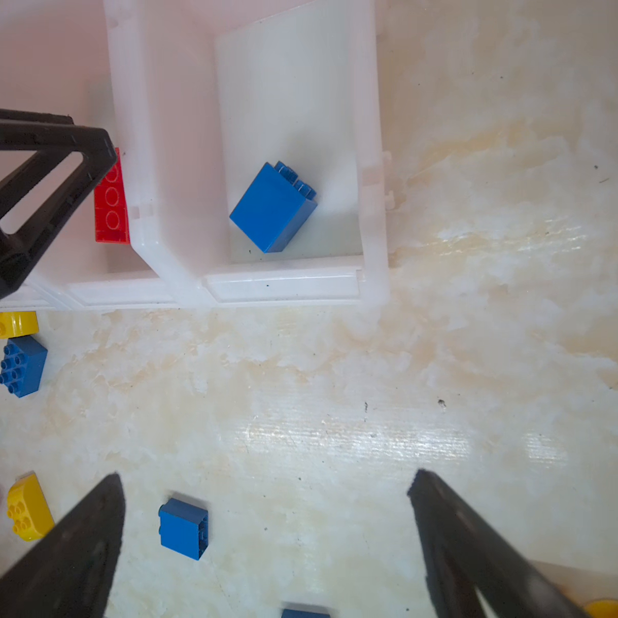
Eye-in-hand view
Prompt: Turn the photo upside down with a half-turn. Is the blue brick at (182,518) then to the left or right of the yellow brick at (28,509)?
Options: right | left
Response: left

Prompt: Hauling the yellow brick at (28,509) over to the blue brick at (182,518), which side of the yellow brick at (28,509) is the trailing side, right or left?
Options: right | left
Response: left

